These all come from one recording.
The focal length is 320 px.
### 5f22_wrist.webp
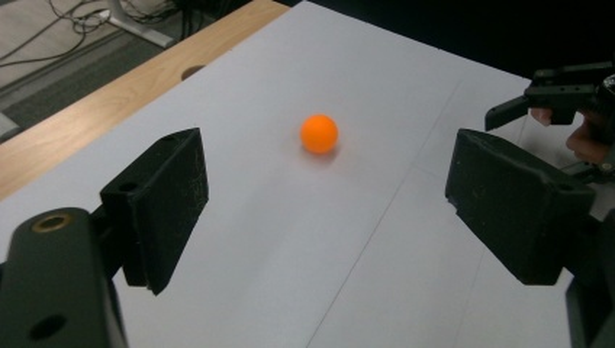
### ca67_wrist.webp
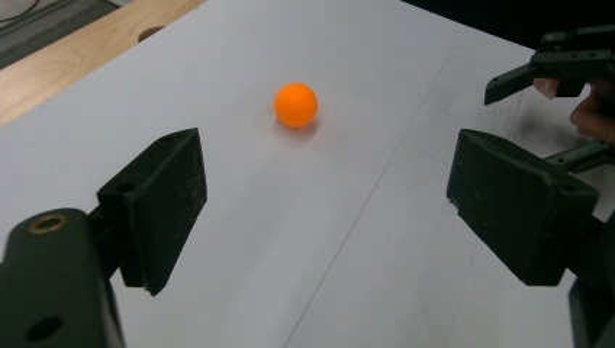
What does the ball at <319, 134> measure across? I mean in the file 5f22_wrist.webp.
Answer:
around 3.7 cm
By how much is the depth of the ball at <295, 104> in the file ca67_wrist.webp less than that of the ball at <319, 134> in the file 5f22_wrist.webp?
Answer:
4.4 cm
